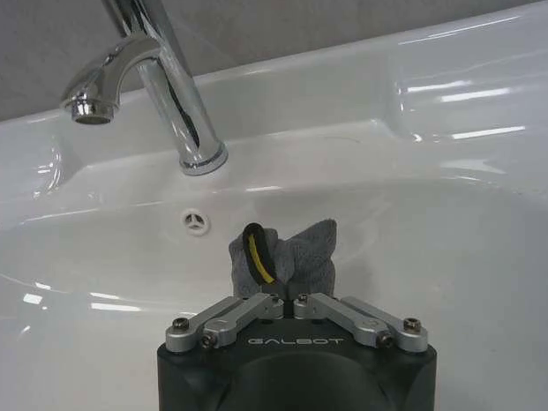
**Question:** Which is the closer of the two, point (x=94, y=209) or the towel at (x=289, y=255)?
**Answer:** the towel at (x=289, y=255)

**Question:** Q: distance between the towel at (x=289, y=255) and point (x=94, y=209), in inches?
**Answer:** approx. 9.4 in

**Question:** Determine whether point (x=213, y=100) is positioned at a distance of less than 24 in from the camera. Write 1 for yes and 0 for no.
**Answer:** 1

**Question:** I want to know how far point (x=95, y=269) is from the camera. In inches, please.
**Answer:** approx. 14.1 in

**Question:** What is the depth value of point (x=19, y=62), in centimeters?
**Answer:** approx. 37.7 cm

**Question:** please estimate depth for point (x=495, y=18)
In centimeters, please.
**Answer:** approx. 29.5 cm

